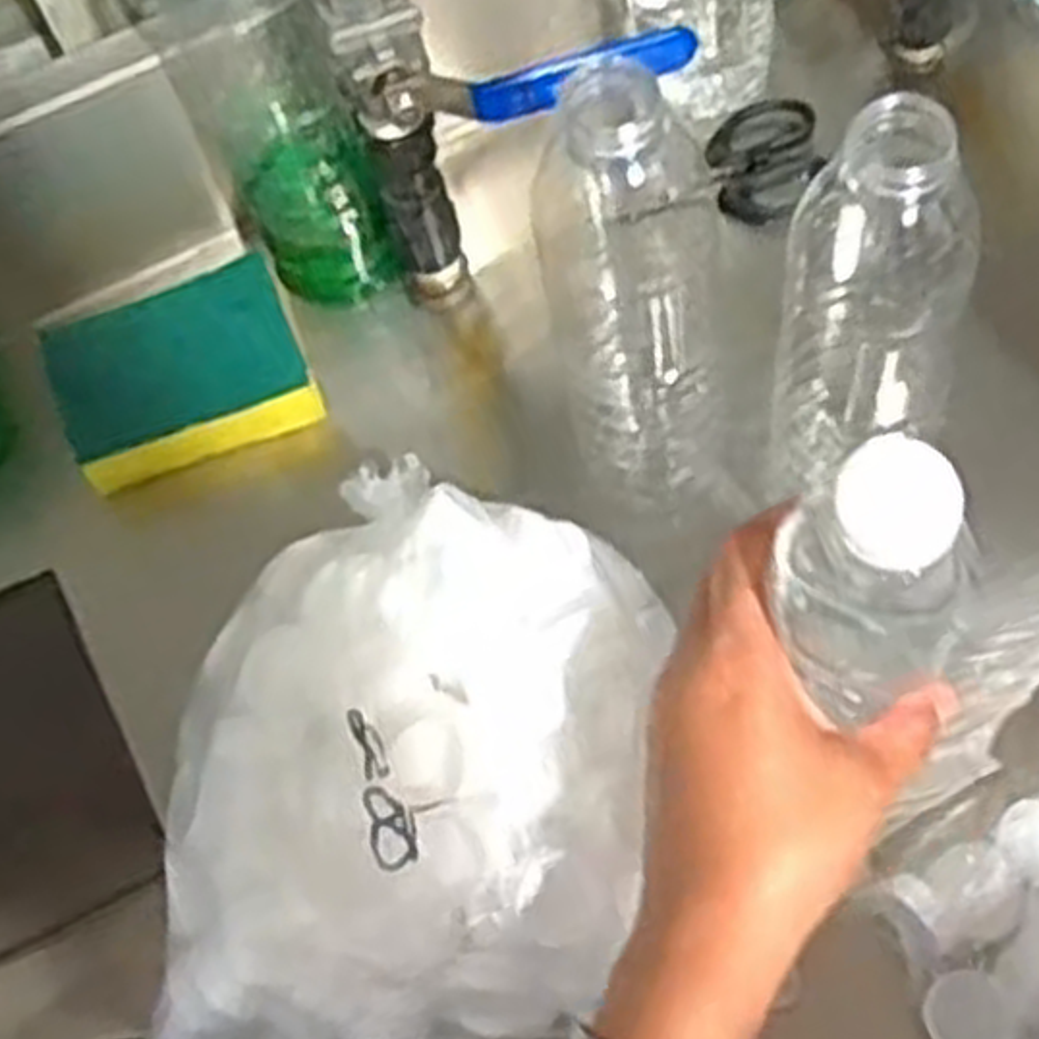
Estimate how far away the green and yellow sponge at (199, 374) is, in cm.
59.4
